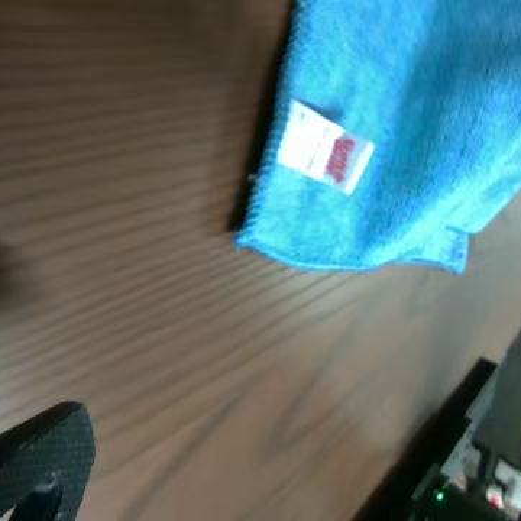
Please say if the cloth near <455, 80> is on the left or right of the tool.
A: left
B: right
B
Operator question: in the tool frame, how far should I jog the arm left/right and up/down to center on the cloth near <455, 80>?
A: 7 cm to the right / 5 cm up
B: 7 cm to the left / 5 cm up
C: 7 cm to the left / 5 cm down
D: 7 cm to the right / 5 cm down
A
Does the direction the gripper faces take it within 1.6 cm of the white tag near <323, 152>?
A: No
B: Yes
A
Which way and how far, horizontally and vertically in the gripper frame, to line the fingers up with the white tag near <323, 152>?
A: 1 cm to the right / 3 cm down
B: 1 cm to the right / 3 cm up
B
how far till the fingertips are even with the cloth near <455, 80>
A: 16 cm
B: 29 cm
A
